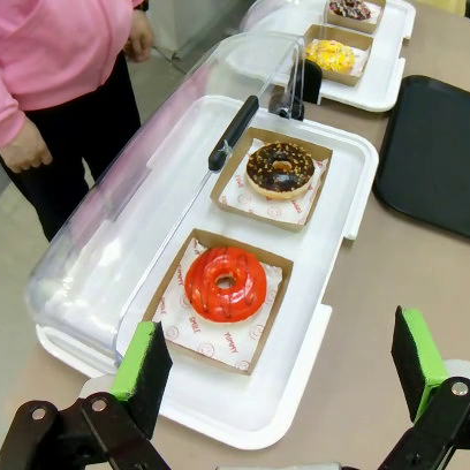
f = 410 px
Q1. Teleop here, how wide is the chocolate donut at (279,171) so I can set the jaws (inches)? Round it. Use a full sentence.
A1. The chocolate donut at (279,171) has a width of 4 inches.

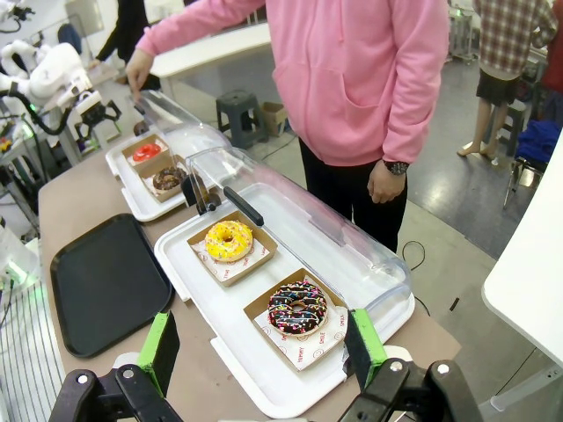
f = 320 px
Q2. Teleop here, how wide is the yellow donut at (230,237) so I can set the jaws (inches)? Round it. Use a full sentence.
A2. The yellow donut at (230,237) has a width of 4 inches.

